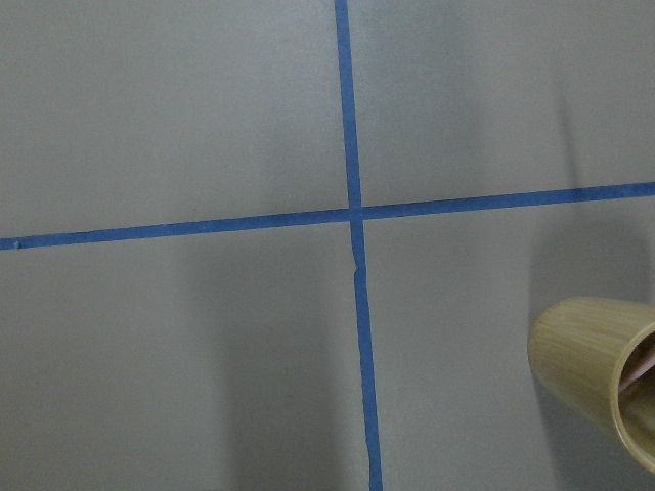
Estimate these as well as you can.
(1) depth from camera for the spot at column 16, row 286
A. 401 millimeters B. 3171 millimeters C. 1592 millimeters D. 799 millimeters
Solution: A
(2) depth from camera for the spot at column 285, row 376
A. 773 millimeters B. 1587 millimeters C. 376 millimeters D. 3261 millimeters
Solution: C
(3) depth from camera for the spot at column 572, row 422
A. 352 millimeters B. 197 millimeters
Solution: A
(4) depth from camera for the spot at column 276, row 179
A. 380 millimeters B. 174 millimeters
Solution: A
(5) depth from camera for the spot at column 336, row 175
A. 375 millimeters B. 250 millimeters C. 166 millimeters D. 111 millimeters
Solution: A
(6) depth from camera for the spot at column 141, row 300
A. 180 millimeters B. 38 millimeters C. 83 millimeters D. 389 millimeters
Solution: D
